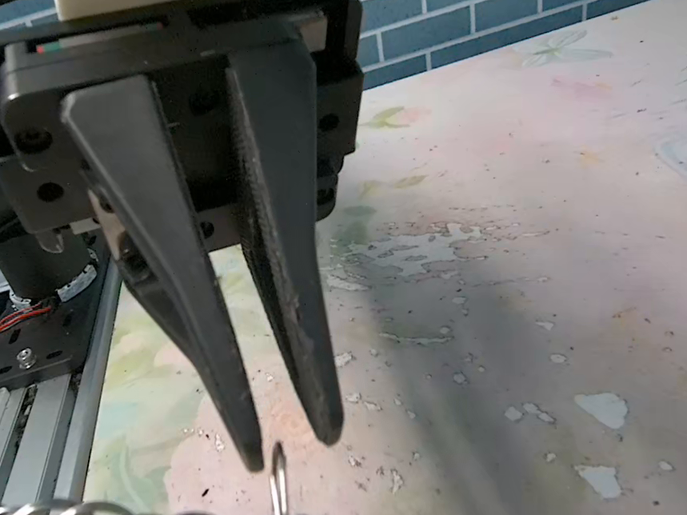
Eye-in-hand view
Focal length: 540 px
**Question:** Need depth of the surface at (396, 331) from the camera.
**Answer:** That's 32 centimetres.

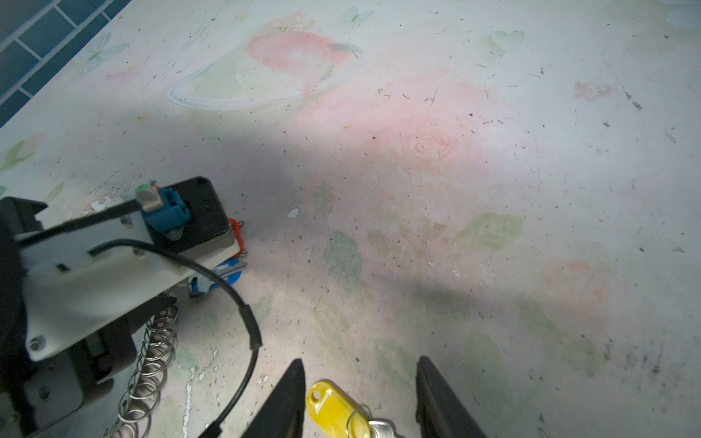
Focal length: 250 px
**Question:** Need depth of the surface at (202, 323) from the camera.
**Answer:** That's 20 centimetres.

